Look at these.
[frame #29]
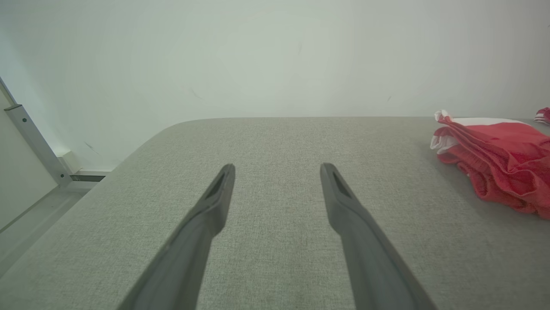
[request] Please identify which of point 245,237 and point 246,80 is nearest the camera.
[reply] Point 245,237
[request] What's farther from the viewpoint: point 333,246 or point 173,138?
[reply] Point 173,138
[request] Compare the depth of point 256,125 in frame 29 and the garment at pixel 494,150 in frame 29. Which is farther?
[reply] Point 256,125 in frame 29
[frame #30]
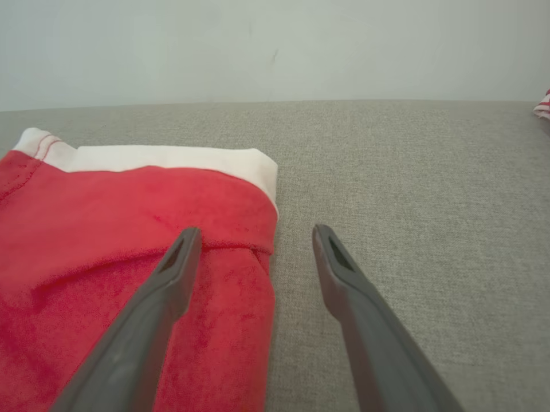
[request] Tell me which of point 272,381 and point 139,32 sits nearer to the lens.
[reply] Point 272,381
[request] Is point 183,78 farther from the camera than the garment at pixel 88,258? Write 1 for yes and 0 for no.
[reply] 1
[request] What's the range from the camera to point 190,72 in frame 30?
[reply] ~47.1 centimeters
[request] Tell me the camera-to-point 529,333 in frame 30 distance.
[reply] ~12.3 centimeters
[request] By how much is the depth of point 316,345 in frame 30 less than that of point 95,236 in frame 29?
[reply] 11.2 centimeters
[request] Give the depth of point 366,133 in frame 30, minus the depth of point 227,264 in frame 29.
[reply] 5.2 centimeters
